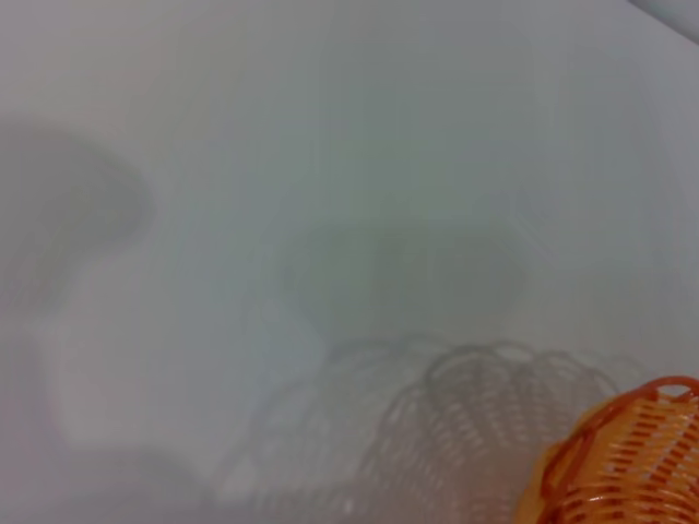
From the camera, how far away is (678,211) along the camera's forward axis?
372 millimetres

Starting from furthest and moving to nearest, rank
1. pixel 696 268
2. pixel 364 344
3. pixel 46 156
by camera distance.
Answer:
pixel 696 268
pixel 364 344
pixel 46 156

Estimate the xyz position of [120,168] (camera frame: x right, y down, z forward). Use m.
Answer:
(-0.064, -0.028, 0.192)

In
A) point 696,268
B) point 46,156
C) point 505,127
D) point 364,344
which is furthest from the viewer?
point 696,268

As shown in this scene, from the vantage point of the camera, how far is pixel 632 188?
0.35 metres

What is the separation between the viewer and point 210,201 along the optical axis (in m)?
0.21

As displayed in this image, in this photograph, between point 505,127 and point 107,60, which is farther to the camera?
point 505,127

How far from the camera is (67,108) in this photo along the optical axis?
0.19m

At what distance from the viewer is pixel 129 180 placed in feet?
0.63

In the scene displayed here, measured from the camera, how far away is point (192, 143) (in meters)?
0.21

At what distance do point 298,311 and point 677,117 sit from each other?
11.66 inches

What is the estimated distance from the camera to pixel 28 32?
18.5 centimetres

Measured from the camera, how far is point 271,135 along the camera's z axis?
0.22 m

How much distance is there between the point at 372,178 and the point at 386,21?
0.07 m

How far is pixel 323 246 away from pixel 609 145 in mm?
195

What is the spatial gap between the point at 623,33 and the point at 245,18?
9.78 inches

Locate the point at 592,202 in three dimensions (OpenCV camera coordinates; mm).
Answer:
(122, -31, 327)

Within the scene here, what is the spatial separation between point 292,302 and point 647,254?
0.22 metres

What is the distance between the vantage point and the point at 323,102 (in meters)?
0.24

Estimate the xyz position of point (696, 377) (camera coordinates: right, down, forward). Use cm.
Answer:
(18.2, 5.8, 34.6)

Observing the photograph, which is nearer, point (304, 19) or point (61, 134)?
point (61, 134)

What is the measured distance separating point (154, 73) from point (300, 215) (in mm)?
63
